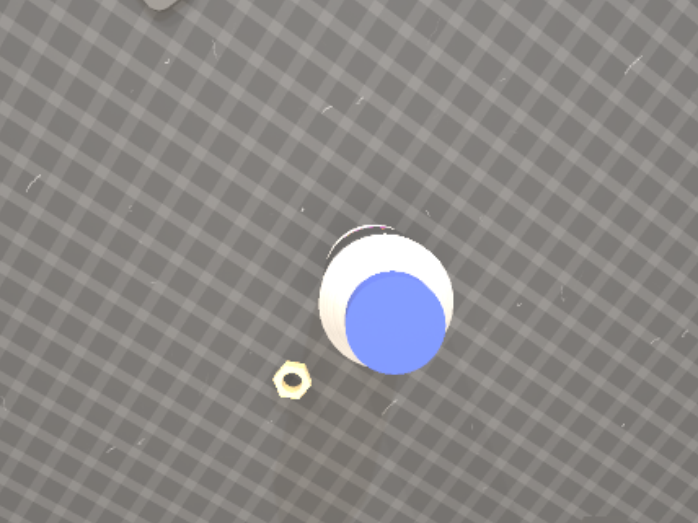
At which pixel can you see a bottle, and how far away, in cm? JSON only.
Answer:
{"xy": [387, 303], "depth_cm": 16.9}

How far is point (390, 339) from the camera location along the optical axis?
0.17m

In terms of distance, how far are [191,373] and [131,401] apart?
0.03m

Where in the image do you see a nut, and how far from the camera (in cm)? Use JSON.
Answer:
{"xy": [292, 390], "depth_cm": 28.4}

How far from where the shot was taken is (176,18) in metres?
0.27

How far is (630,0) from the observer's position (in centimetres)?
27.1

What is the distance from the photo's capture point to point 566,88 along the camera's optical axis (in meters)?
0.28

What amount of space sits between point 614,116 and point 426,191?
9.6 cm

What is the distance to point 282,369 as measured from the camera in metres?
0.28

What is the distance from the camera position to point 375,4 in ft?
0.89

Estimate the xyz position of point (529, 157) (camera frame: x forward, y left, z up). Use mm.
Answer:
(279, -87, 49)

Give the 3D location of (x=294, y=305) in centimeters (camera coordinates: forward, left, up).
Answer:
(28.5, 2.7, -2.3)

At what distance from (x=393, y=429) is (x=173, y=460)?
0.379 ft

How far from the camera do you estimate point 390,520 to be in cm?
29.9

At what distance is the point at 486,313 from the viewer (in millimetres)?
287
